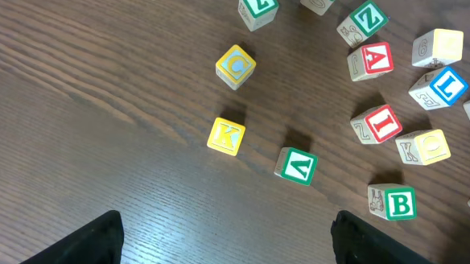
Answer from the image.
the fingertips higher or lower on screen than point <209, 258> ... Higher.
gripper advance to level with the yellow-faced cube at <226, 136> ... 15 cm.
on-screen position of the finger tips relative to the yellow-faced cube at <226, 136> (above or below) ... Below.
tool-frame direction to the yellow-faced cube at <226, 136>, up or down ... Down.
